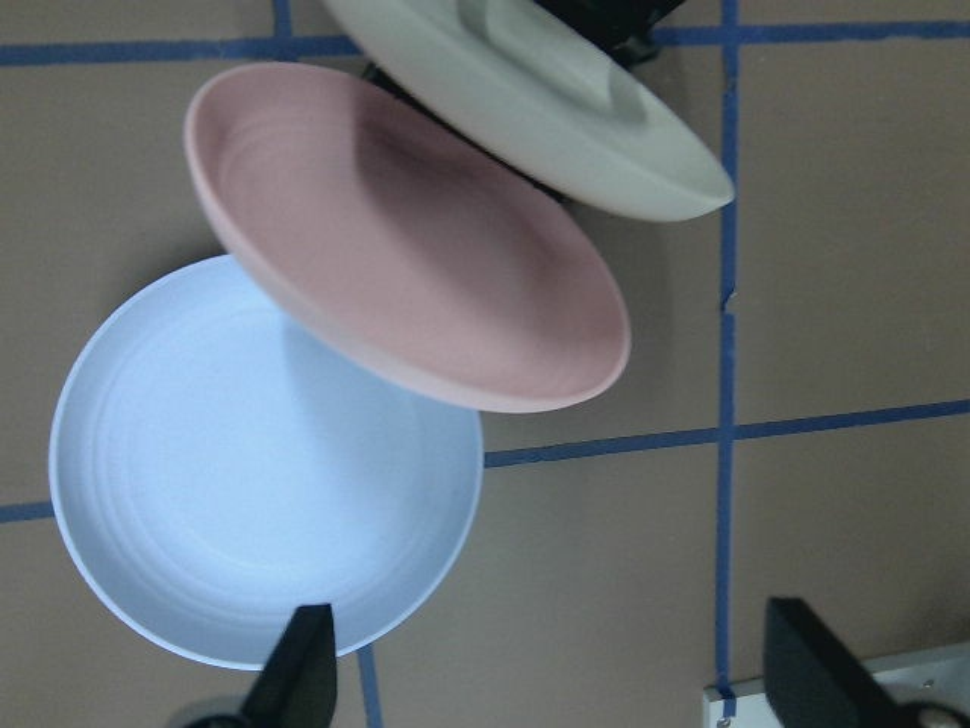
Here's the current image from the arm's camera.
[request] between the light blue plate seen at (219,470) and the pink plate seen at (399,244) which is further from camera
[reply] the light blue plate
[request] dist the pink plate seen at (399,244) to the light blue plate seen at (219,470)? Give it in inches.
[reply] 6.7 in
